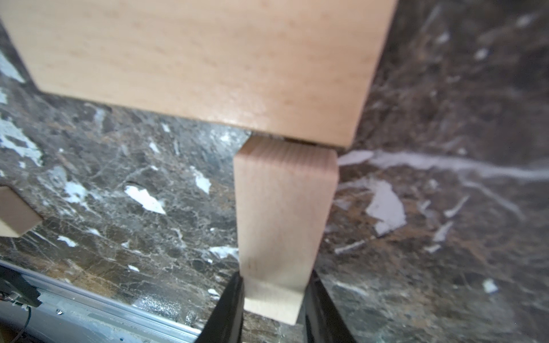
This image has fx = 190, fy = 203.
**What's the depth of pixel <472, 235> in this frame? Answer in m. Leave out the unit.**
0.066

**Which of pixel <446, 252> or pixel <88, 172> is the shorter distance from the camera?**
pixel <446, 252>

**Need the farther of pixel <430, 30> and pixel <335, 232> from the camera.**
pixel <335, 232>

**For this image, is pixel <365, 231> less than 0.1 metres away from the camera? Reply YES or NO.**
YES

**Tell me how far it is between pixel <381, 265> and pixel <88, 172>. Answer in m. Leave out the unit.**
0.146

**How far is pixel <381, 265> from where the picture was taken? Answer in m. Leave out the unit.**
0.084

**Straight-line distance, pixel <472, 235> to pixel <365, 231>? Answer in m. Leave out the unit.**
0.034

